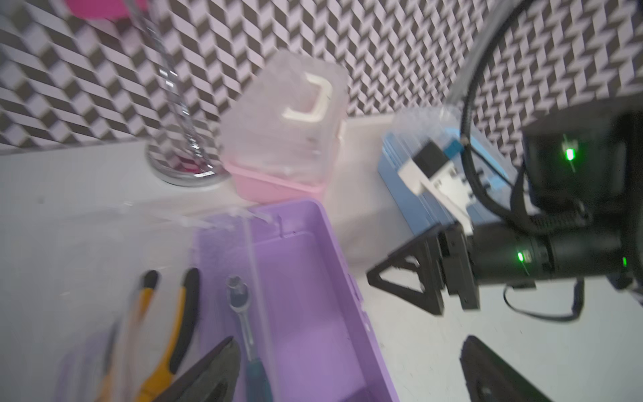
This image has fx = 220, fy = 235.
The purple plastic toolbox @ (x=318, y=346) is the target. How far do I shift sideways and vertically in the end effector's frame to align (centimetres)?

It's 2.1 cm left and 18.2 cm down.

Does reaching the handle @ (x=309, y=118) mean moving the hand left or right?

Left for the handle @ (x=309, y=118).

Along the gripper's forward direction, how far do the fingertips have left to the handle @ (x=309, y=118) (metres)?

0.279 m from the fingertips.

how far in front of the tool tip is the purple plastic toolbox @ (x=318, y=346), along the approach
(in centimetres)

About 11.7 cm along the axis.

